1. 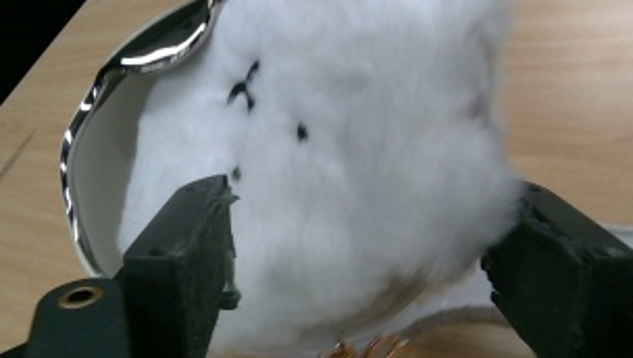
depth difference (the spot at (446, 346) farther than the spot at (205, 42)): 4.2 cm
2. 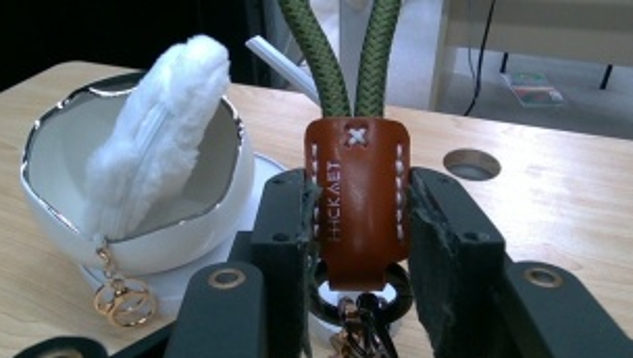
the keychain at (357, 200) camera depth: 9.6 cm
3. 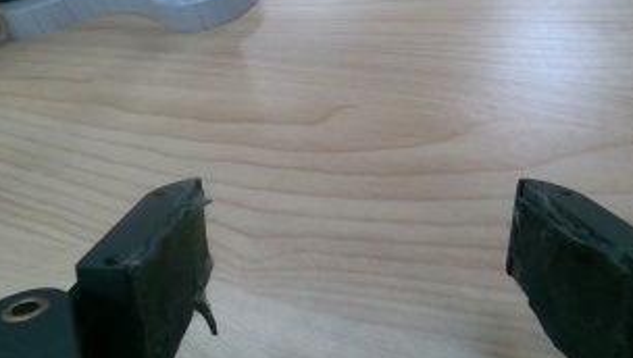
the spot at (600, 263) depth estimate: 6.9 cm
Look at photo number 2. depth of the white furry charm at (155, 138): 21.7 cm
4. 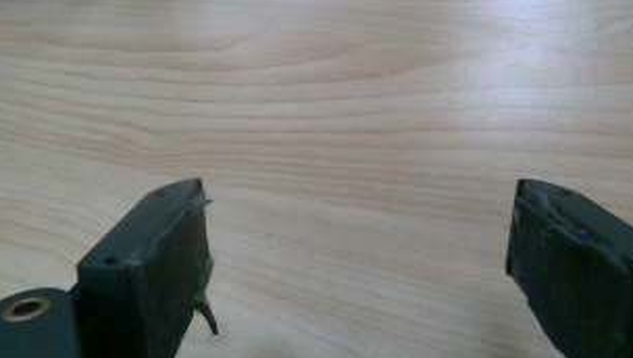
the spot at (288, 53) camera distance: 19.8 cm
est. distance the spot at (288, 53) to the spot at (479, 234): 11.5 cm
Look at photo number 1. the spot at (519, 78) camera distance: 24.4 cm
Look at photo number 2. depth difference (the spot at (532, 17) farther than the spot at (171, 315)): 103.4 cm
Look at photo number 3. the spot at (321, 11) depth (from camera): 23.4 cm
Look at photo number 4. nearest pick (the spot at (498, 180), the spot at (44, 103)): The spot at (498, 180)
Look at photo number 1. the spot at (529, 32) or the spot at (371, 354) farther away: The spot at (529, 32)
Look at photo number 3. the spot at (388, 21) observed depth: 21.7 cm
